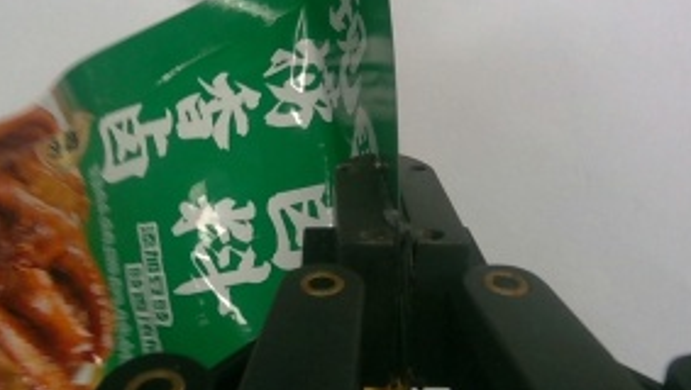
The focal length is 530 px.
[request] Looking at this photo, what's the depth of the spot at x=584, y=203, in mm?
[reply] ~184 mm
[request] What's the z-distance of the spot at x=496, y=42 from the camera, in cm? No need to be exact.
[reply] ~21 cm
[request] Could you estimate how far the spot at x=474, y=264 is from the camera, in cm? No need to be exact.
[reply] ~8 cm
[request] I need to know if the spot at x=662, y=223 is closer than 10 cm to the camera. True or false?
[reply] false
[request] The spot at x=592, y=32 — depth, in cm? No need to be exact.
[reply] ~21 cm
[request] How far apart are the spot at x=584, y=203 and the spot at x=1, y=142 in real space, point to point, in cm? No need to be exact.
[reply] ~22 cm
